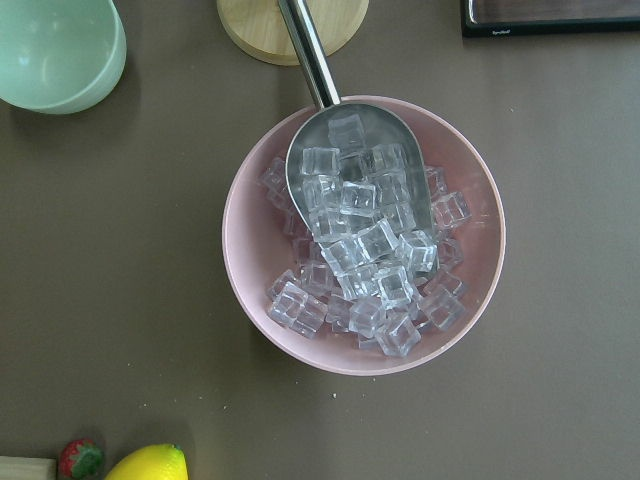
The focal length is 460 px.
Operator: What's the z-distance of the point at (563, 236) from the camera?
Robot: Roughly 40.7cm from the viewpoint.
Operator: Does the point at (522, 439) sit beyond the 51cm mark from the camera? True or false?
Robot: False
Operator: dist the point at (522, 439) to the point at (557, 408)?
Robot: About 3.9cm apart.
Operator: What's the camera's distance to the point at (419, 414)?
Robot: Maybe 39.6cm.
Operator: What is the direct line distance between the point at (316, 406) and the point at (563, 49)?
Robot: Around 39.7cm, point to point.
Operator: What's the camera depth reading for the point at (581, 130)?
Robot: The camera is 41.8cm from the point at (581, 130).
Operator: Let me know the depth of the point at (563, 49).
Robot: 42.9cm from the camera.
